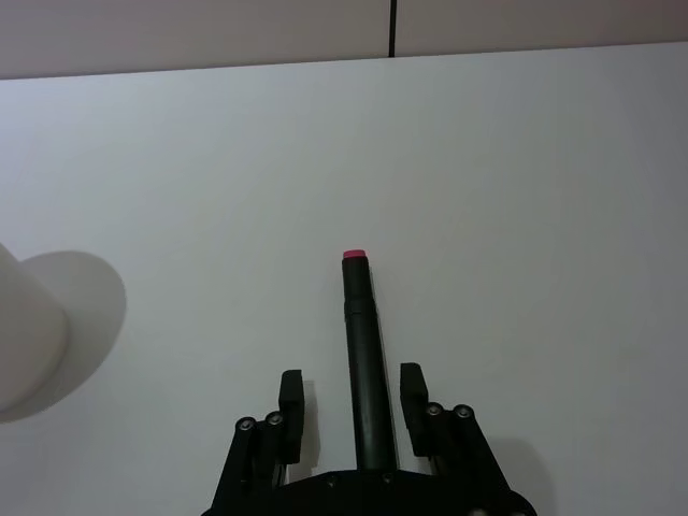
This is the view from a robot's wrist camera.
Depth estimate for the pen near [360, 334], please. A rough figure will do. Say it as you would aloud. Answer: Twenty centimetres
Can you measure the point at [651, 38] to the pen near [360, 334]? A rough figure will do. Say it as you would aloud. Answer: Thirty-four centimetres
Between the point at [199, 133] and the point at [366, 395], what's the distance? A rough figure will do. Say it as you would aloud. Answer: Twenty-two centimetres
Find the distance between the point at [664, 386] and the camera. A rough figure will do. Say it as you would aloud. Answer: Twenty centimetres
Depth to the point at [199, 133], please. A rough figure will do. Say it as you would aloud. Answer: Thirty centimetres
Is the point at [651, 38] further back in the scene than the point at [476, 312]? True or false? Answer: True
